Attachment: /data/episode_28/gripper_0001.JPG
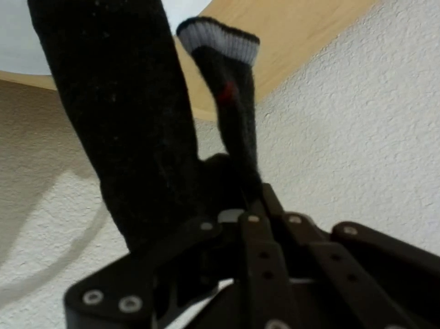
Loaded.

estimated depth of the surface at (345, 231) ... 0.122 meters
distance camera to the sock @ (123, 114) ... 0.152 meters
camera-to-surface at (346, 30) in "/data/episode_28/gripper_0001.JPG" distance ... 0.485 meters
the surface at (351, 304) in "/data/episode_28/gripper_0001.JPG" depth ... 0.080 meters
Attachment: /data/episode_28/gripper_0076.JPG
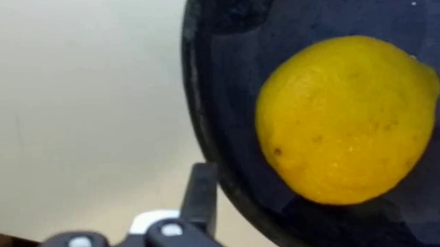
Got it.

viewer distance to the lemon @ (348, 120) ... 0.181 meters
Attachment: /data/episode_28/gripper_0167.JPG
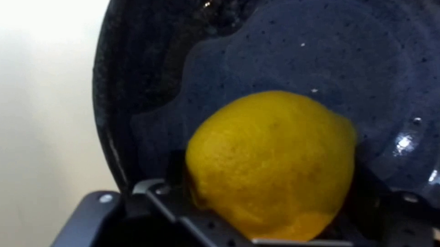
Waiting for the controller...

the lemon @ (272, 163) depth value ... 0.130 meters
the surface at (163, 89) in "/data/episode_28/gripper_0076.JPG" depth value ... 0.259 meters
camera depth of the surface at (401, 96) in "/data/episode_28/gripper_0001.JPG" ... 0.463 meters
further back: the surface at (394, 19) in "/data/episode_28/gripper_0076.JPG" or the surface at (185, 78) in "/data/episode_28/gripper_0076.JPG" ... The surface at (394, 19) in "/data/episode_28/gripper_0076.JPG"
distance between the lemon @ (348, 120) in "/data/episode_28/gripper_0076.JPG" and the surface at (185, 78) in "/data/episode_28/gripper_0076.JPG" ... 0.064 meters
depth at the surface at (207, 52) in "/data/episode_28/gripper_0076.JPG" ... 0.210 meters
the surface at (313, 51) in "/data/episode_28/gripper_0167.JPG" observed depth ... 0.174 meters
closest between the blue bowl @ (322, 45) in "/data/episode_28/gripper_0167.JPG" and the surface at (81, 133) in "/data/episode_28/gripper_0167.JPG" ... The blue bowl @ (322, 45) in "/data/episode_28/gripper_0167.JPG"
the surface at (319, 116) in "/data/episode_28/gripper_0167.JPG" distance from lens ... 0.142 meters
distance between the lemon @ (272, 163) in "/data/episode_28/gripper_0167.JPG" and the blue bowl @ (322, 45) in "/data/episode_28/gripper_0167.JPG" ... 0.076 meters
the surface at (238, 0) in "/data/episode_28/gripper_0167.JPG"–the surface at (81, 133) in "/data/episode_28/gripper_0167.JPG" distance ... 0.120 meters
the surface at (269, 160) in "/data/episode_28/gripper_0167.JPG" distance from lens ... 0.130 meters
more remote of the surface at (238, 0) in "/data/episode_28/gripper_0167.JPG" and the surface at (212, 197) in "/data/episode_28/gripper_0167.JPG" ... The surface at (238, 0) in "/data/episode_28/gripper_0167.JPG"
